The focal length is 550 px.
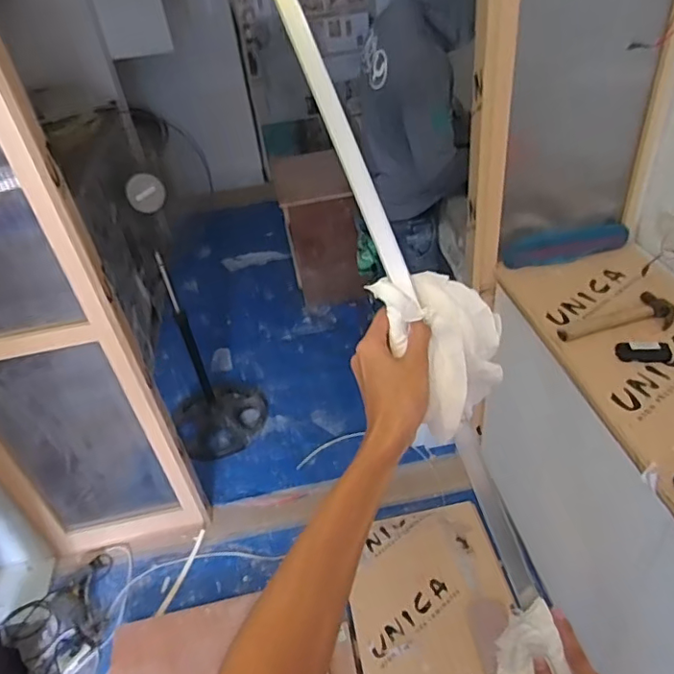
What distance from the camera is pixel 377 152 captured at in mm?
1753

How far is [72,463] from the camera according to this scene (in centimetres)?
175.9

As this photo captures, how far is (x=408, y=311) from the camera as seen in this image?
50.0 centimetres

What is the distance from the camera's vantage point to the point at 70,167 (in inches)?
99.76

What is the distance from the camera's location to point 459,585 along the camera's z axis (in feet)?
5.508

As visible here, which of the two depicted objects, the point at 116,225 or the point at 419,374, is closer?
the point at 419,374

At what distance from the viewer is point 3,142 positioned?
3.835ft

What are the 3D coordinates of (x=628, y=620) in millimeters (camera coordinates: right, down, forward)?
(752, 734, 1353)

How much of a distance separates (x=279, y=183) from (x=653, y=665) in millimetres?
2288

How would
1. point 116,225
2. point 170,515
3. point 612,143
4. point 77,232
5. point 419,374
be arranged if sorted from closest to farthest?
point 419,374 < point 77,232 < point 612,143 < point 170,515 < point 116,225

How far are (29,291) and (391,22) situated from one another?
3.809 feet

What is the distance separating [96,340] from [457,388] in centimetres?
124.6

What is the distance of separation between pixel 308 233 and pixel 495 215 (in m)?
1.373

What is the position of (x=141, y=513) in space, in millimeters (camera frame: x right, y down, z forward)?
(-708, 643, 1981)

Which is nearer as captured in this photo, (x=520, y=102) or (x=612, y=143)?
(x=612, y=143)

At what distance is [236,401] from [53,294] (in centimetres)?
118.0

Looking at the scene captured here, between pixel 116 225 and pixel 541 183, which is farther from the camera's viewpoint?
pixel 116 225

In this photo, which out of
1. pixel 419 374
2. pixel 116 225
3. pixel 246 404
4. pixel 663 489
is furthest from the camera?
pixel 116 225

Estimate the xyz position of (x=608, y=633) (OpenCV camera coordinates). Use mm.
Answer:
(734, 803, 1418)

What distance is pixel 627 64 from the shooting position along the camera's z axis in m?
1.334

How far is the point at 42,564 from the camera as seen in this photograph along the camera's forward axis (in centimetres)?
198.8

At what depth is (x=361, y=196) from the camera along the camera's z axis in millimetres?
525

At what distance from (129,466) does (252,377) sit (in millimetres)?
900
